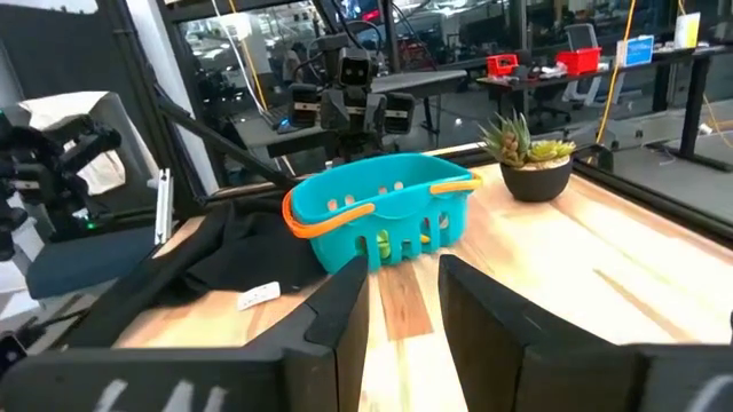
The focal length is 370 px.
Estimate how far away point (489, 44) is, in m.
3.774
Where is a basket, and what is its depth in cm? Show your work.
Position in the image: (378, 210)
Edge pixels: (294, 235), (480, 183)
Span in pixels = √((480 − 294)² + (235 − 183)²) = 193 px
Actual span ≈ 21.7 cm
Distance from the camera = focal length × actual span ÷ span in pixels = 370 × 21.7 ÷ 193 = 41.6 cm
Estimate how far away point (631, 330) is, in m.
0.307
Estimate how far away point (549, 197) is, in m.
0.551
